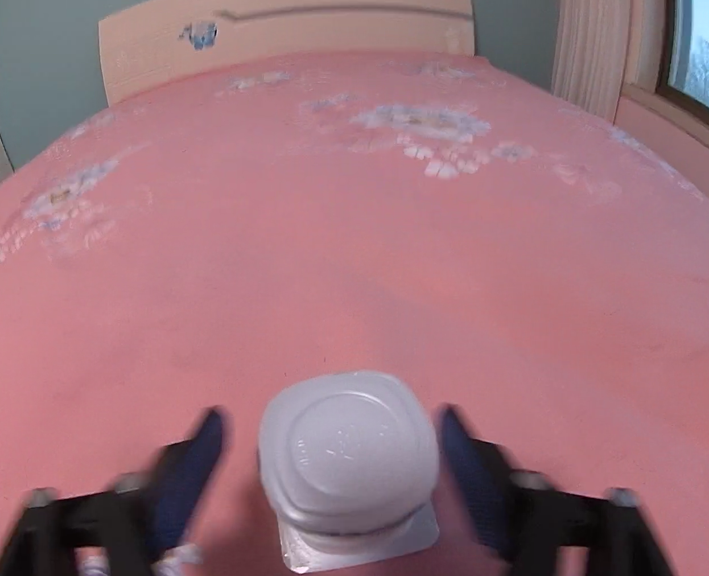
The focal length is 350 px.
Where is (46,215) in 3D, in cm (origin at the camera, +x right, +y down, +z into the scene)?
(-45.9, -12.7, 36.7)

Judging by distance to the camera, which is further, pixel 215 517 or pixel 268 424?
pixel 215 517

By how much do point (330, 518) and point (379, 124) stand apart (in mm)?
511

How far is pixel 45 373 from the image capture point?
0.537 feet

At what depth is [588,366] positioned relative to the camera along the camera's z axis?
171 mm

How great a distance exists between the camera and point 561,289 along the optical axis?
218 millimetres

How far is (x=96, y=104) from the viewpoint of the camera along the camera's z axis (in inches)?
48.47

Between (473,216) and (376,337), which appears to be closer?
(376,337)

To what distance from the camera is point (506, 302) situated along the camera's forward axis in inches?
8.21

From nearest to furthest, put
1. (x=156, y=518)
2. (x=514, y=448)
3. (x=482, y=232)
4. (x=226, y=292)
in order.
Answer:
(x=156, y=518)
(x=514, y=448)
(x=226, y=292)
(x=482, y=232)

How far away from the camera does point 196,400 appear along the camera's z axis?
15.7cm

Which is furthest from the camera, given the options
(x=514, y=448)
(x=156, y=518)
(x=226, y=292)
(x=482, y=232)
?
(x=482, y=232)

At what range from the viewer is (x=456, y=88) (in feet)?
2.464

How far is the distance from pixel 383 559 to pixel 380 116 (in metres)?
0.565

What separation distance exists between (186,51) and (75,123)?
73.8cm

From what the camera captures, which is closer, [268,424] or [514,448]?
[268,424]

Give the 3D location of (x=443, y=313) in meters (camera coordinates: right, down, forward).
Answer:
(0.053, 0.014, 0.202)

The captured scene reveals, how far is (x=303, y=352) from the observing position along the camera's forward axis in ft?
0.595

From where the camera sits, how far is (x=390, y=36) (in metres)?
1.321

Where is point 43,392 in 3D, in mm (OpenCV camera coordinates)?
(-203, 62, 152)

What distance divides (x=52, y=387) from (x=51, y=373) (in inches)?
0.50

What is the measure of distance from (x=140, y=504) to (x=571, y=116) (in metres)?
0.989

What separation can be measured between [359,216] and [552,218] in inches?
7.23
